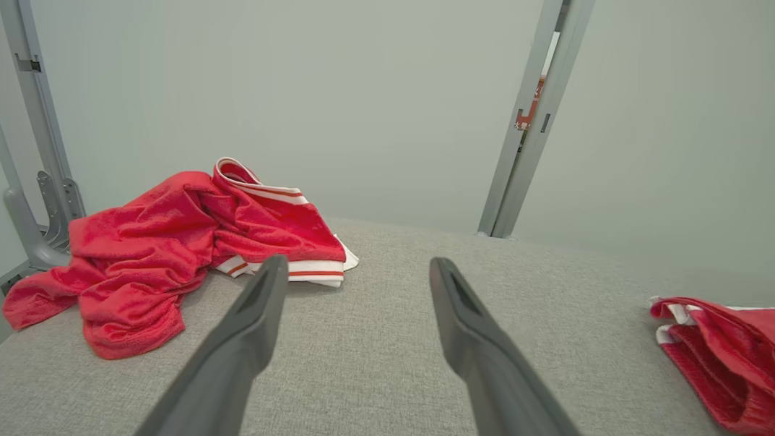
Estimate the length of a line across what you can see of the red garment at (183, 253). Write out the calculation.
Actual size: about 28.0 cm
Edge pixels: (5, 317), (314, 208)
Size in pixels = sqrt((314 - 5)^2 + (317 - 208)^2) = 328 px
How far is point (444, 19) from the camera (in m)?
0.61
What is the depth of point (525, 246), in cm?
47.0
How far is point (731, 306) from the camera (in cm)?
37.3
